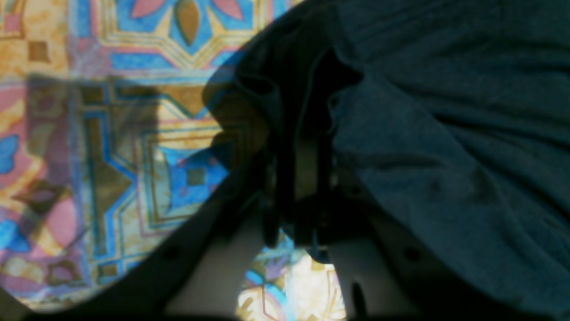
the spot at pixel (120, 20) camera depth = 115 millimeters
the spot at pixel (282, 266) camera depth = 140 millimeters
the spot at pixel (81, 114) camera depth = 114 millimeters
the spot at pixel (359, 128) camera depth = 125 millimeters
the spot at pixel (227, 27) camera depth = 123 millimeters
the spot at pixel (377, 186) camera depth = 129 millimeters
